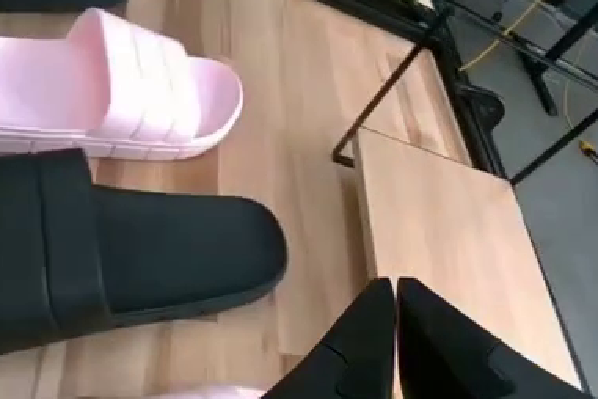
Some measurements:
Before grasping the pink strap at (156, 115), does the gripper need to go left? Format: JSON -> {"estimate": true}
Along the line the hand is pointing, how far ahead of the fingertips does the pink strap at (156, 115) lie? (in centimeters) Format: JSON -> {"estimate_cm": 26.5}
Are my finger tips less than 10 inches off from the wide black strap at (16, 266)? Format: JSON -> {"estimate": true}
